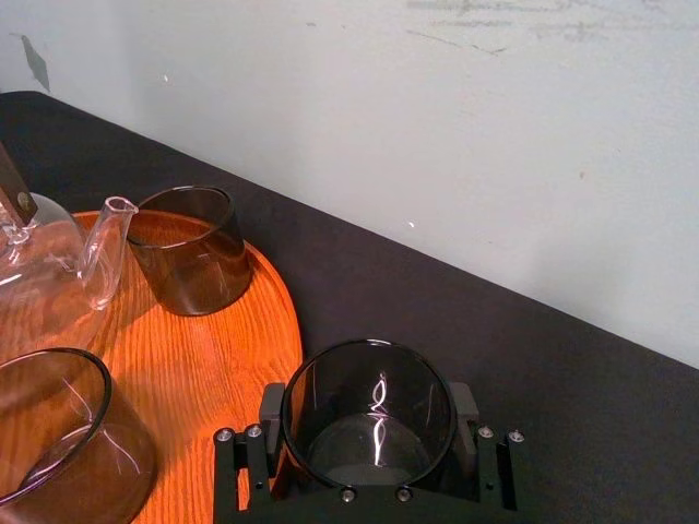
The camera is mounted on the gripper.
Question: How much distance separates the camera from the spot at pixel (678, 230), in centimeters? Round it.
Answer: 22 cm

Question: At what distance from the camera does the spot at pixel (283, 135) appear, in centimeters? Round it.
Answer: 37 cm

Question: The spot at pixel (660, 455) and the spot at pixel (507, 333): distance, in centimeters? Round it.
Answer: 10 cm

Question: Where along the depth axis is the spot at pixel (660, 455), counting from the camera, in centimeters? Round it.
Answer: 21 cm

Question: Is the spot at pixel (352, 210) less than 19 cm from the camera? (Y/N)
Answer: N

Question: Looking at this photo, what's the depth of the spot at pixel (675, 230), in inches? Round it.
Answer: 9 in

